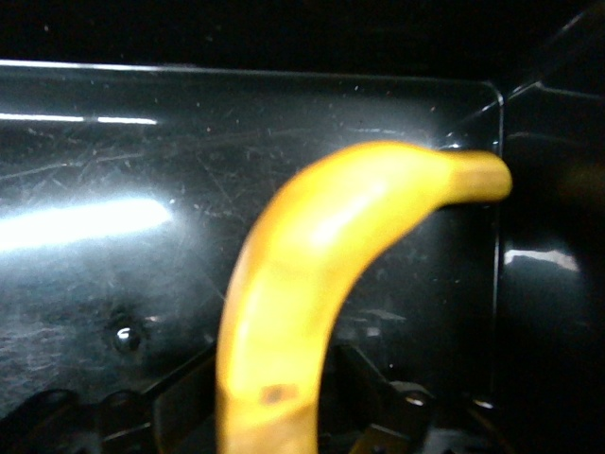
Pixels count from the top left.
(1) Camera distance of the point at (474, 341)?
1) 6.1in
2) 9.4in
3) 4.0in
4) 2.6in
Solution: 1
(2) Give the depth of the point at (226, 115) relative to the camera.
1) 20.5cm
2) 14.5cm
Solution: 2
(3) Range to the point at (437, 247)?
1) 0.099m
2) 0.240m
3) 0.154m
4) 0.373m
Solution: 3
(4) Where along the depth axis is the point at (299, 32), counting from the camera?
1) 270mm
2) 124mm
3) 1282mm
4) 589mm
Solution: 2
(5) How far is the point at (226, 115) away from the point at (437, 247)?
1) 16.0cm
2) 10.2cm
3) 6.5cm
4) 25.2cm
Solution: 2
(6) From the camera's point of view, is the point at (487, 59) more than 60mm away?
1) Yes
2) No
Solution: 1
